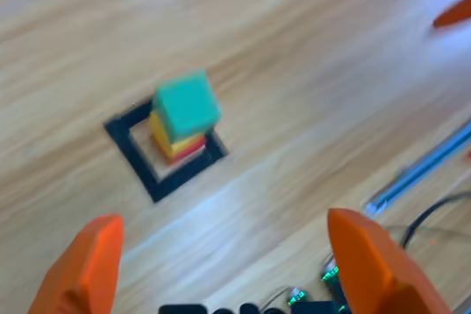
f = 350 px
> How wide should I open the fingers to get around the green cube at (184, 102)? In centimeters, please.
approx. 4.5 centimeters
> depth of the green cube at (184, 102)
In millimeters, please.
approx. 264 millimeters
